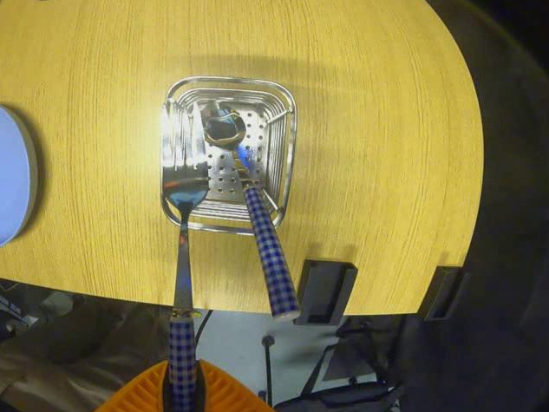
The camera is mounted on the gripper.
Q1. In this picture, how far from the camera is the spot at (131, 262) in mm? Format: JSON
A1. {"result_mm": 261}

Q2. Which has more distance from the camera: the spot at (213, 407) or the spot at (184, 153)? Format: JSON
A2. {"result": "spot at (184, 153)"}

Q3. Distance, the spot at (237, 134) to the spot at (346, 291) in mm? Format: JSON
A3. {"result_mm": 202}

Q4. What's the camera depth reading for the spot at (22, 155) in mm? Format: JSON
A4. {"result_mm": 212}

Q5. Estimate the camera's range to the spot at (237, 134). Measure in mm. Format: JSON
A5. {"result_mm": 240}

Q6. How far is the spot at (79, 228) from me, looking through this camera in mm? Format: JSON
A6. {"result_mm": 247}

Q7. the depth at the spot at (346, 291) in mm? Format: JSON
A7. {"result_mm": 278}

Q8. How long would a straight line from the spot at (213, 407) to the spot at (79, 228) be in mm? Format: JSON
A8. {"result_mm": 259}

